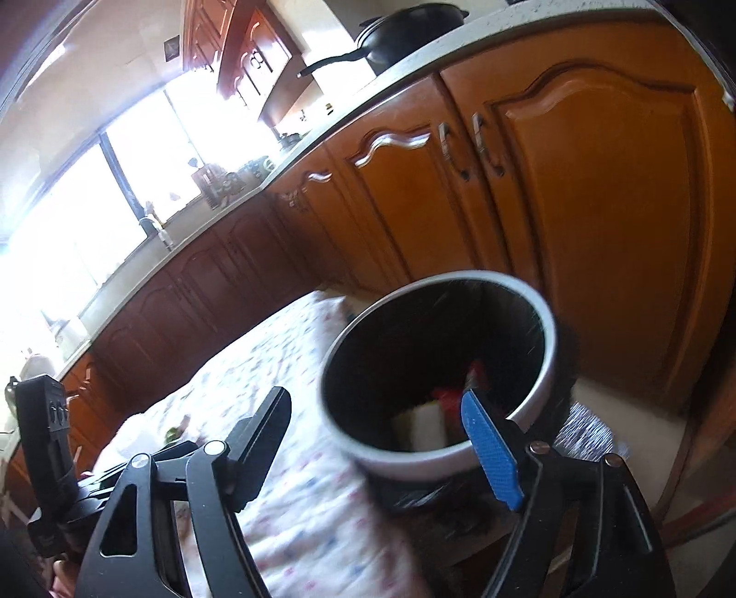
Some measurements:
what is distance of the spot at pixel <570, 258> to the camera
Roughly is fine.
40 cm

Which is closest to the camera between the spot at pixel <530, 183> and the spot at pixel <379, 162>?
the spot at pixel <530, 183>

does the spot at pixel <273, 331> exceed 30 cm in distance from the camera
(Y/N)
Y

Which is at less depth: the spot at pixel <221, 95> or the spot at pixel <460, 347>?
the spot at pixel <460, 347>

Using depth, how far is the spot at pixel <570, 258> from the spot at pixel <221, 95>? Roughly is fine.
235 cm

